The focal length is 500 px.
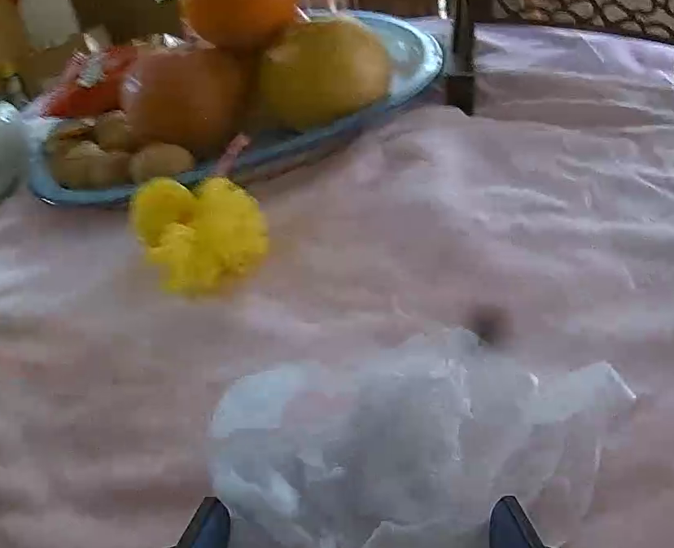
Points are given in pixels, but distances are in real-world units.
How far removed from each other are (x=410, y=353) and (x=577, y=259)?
0.09m

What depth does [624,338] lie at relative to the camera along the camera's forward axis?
0.15 meters

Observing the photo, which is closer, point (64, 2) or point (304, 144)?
point (304, 144)

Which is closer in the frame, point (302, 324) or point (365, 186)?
point (302, 324)

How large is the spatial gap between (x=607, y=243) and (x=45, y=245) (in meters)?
0.30

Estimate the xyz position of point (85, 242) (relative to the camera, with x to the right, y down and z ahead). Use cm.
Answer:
(-14.0, -2.3, 25.7)

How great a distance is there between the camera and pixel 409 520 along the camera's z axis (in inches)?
4.42

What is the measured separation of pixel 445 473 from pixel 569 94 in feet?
0.95

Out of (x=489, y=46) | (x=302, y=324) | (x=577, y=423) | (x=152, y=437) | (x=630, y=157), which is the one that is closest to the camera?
(x=577, y=423)

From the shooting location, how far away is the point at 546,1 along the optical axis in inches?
11.48

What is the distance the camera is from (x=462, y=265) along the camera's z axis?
0.632ft

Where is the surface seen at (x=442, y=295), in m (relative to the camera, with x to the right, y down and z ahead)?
(0.039, 0.007, 0.182)

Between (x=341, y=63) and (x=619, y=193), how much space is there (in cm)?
15.9

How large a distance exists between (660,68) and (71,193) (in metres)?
0.47

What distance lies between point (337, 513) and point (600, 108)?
0.30 meters

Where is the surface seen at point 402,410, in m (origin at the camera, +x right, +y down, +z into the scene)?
(0.017, 0.036, 0.128)

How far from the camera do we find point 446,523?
10.9 cm

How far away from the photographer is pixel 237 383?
0.15 m

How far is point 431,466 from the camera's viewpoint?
0.391 ft

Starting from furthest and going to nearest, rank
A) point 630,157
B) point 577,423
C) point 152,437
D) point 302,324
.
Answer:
1. point 630,157
2. point 302,324
3. point 152,437
4. point 577,423

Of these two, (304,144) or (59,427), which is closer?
(59,427)

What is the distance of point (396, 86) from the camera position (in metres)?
0.29

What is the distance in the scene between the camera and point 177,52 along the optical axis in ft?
0.89
